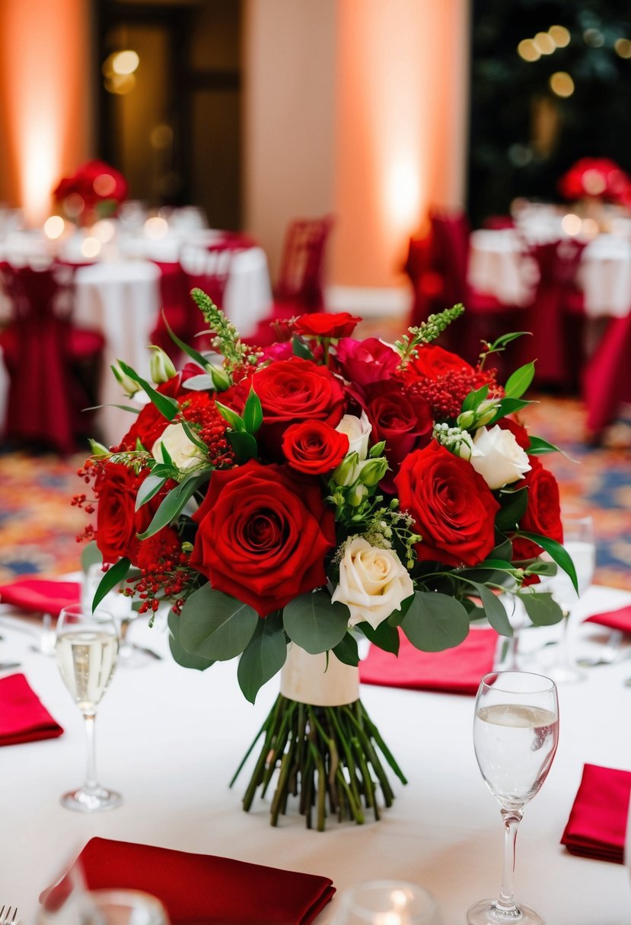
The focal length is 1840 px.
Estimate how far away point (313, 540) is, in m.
1.425
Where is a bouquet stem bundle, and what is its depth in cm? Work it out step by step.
Location: (321, 763)
Endpoints: (249, 750), (404, 778)
Size in the image = sqrt((404 - 249)**2 + (778 - 750)**2) = 158 px
True size ~ 13.5 cm
Distance from the camera = focal length * true size / size in the image = 1840 * 13.5 / 158 = 157.2 cm
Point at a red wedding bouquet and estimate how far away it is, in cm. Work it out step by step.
Location: (324, 515)
Endpoints: (98, 545), (553, 486)
Size in the image = sqrt((553 - 98)**2 + (545 - 486)**2) = 459 px
True size ~ 37.1 cm
Distance from the camera = focal length * true size / size in the image = 1840 * 37.1 / 459 = 148.7 cm
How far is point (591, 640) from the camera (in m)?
2.006
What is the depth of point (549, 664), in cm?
192.0
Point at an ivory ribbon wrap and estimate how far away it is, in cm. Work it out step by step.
Location: (318, 679)
Endpoints: (282, 669), (358, 690)
Size in the image = sqrt((358 - 282)**2 + (690 - 669)**2) = 79 px
True size ~ 6.8 cm
Distance from the camera = focal length * true size / size in the image = 1840 * 6.8 / 79 = 158.4 cm
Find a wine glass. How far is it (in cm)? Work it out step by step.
Location: (88, 688)
Endpoints: (78, 604), (91, 812)
Size in the image = sqrt((91 - 78)**2 + (812 - 604)**2) = 208 px
True size ~ 18.0 cm
Distance from the camera = focal length * true size / size in the image = 1840 * 18.0 / 208 = 159.2 cm
